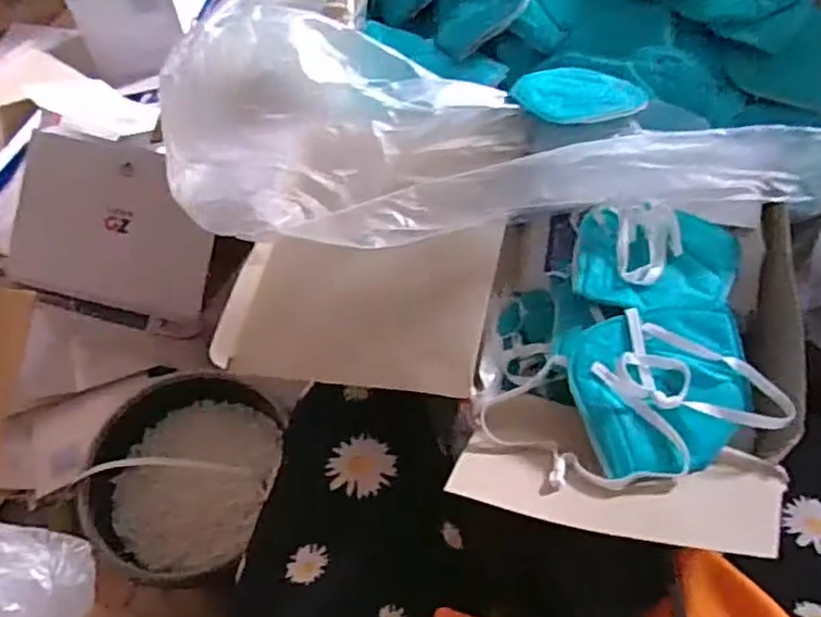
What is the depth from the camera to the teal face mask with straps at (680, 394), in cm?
44.5
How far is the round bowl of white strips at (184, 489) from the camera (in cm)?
82.7
